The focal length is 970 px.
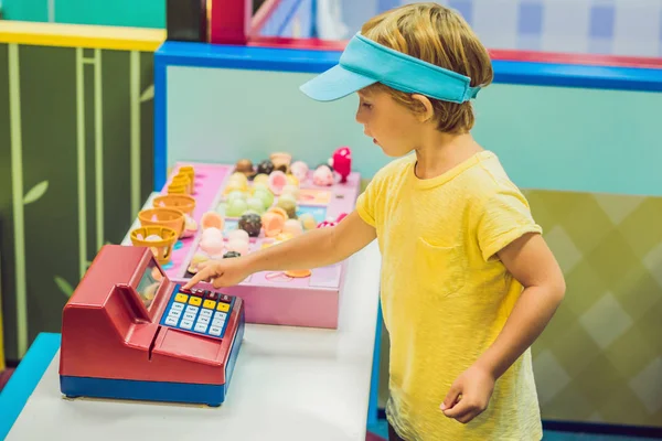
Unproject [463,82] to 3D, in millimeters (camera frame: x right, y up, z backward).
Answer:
(165, 172, -1198)

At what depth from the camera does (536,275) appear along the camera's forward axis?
1176mm

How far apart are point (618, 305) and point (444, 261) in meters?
1.09

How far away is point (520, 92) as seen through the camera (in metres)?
2.00

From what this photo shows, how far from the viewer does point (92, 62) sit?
2195mm

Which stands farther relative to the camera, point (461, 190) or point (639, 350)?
point (639, 350)

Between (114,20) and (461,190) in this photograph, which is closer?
(461,190)

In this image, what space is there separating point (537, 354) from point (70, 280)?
1.16m

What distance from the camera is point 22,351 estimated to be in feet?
8.04

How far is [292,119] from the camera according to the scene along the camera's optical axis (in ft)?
6.73

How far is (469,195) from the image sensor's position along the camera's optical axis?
1220mm

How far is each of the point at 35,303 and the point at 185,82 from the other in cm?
76

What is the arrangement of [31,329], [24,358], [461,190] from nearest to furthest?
[461,190] < [24,358] < [31,329]

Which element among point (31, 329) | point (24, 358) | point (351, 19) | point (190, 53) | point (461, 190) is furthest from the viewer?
point (351, 19)

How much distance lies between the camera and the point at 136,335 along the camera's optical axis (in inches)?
51.5

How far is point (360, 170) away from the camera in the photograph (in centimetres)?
208

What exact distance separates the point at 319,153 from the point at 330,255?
655mm

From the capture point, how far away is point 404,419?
1.39 metres

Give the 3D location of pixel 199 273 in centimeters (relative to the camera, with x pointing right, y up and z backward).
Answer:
(-20, -8, -144)

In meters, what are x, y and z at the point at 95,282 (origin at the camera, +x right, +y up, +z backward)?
(-0.32, -0.08, -1.32)

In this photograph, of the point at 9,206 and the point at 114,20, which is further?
the point at 114,20

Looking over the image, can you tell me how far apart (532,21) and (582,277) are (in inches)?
60.0

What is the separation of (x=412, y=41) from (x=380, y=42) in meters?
0.04
